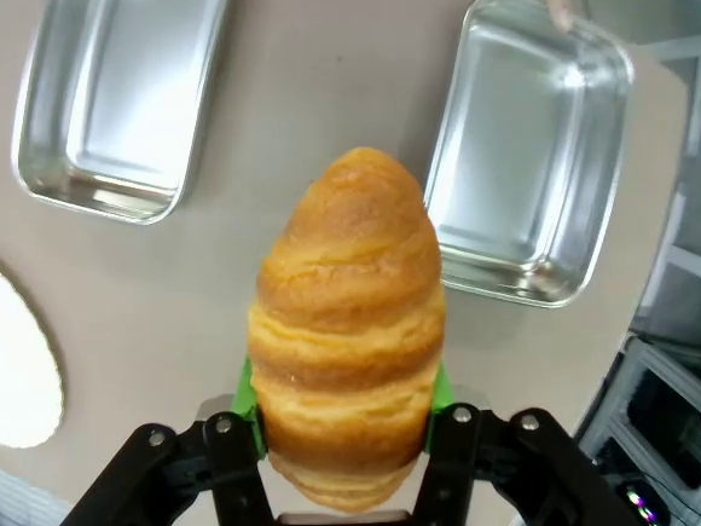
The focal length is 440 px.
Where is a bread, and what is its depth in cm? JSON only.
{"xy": [347, 311], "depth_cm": 10.4}
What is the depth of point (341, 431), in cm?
10.7
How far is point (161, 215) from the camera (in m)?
0.247
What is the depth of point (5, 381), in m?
0.338
